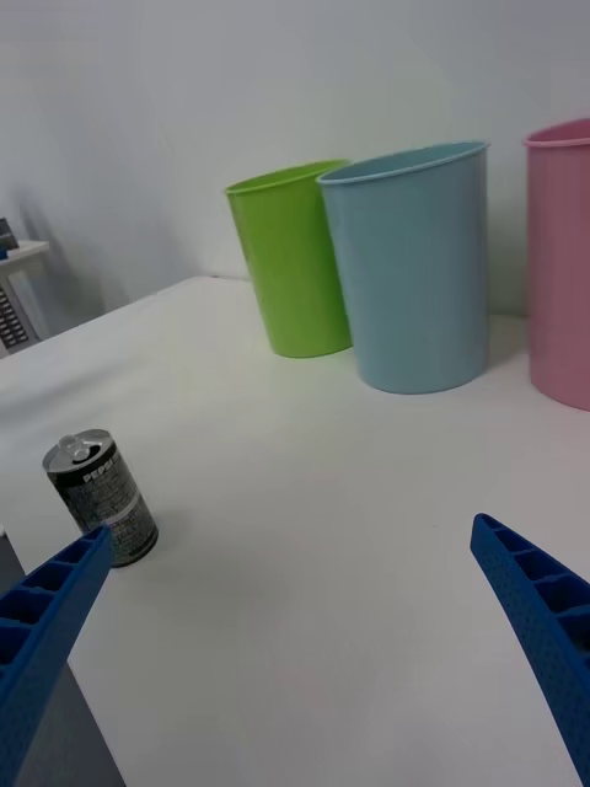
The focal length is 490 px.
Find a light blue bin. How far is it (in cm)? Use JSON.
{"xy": [411, 250], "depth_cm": 43.8}
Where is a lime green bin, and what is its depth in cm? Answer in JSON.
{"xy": [283, 234], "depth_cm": 57.1}
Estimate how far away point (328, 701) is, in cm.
26.1
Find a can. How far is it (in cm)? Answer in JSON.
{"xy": [92, 480], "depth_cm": 34.4}
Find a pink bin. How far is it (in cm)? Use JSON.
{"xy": [558, 165], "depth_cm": 35.2}
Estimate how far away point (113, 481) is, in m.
0.355
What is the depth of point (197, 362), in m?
0.726
